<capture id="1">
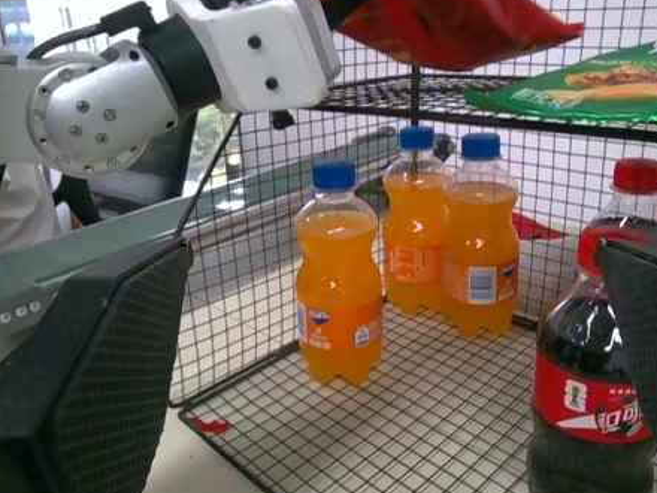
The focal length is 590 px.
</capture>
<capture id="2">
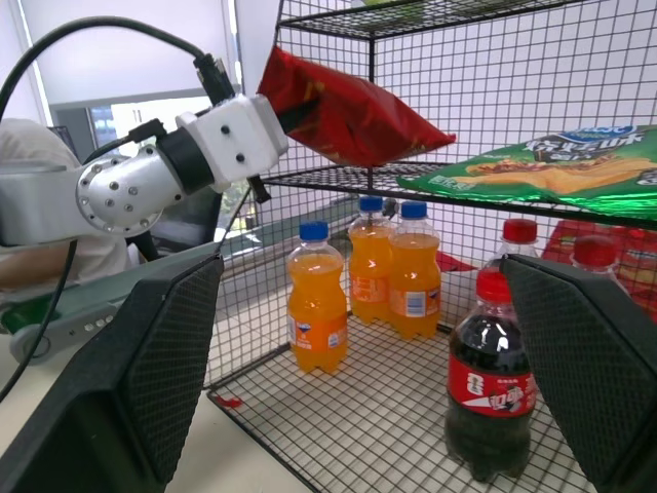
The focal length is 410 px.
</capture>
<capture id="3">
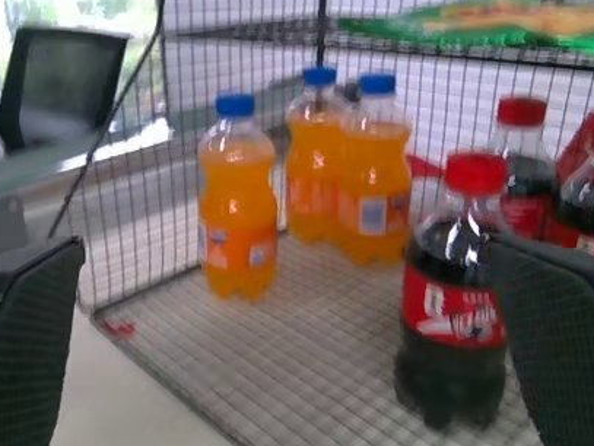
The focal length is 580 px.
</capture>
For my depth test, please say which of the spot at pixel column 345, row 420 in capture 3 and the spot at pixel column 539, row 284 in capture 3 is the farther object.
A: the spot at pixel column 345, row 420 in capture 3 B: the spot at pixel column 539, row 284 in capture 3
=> A
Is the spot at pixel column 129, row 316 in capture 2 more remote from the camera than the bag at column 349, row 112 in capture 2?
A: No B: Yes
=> A
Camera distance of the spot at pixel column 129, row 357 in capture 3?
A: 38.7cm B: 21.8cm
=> A
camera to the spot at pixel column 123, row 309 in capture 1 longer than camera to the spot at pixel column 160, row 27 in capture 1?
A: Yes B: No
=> B
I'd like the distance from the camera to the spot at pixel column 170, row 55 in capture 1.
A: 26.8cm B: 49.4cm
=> A
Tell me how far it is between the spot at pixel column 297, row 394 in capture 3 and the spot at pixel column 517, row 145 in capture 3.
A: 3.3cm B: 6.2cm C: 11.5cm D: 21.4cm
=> D
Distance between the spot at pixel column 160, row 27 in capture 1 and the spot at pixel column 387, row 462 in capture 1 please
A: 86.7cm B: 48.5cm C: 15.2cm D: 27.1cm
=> D
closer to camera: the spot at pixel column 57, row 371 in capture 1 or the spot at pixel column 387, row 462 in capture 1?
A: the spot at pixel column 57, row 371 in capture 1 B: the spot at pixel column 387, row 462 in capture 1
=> A
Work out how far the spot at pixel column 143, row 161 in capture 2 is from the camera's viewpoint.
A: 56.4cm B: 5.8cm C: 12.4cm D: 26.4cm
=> D
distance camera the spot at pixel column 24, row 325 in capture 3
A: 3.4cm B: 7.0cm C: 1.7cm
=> B
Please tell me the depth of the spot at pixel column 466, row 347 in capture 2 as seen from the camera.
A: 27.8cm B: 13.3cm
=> A
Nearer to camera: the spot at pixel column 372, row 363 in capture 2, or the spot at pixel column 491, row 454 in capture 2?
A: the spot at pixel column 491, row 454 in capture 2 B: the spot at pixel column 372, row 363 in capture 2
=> A
